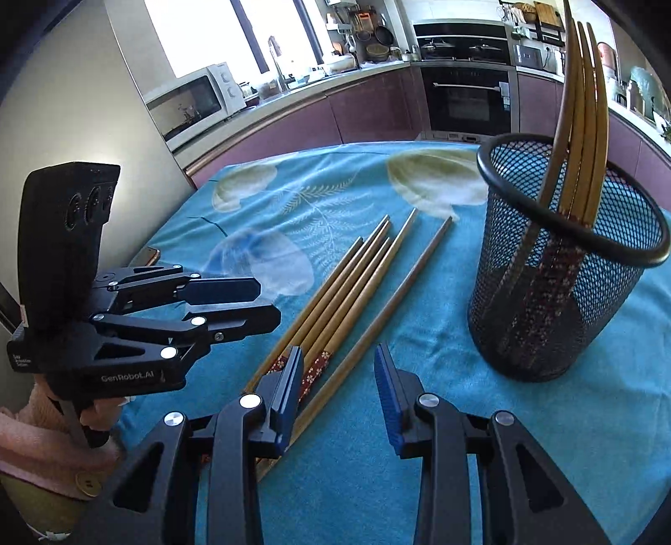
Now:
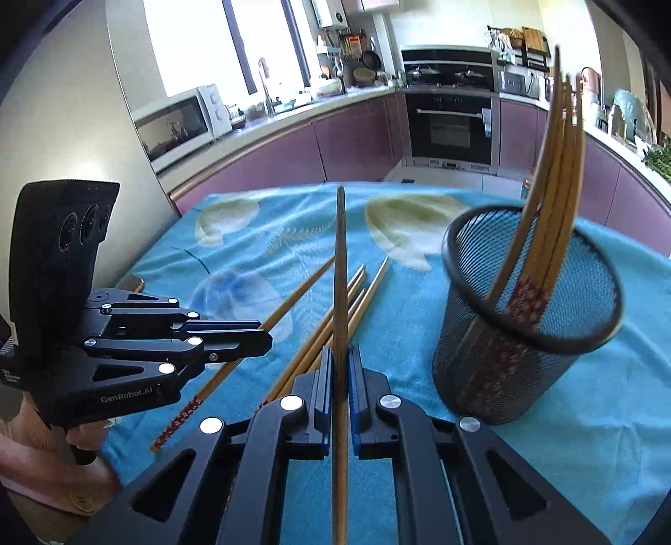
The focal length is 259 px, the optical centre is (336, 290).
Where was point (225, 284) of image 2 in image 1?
[243, 243]
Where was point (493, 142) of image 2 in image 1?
[512, 115]
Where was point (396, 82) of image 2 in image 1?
[410, 56]
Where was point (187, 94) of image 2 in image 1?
[197, 74]
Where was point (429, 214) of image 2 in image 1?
[453, 168]
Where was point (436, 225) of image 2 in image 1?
[461, 178]
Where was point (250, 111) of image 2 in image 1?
[263, 89]
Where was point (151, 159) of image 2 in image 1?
[166, 139]
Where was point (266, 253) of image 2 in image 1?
[285, 210]
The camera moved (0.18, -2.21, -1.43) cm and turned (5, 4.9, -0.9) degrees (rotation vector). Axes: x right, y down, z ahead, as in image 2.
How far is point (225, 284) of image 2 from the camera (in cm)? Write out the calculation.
Match in image 1: (243, 243)
Lens distortion: too large to triangulate
Depth ≈ 26.4 cm
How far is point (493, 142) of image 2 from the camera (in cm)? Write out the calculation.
Match in image 1: (512, 115)
Lens distortion: too large to triangulate
Depth ≈ 161.9 cm
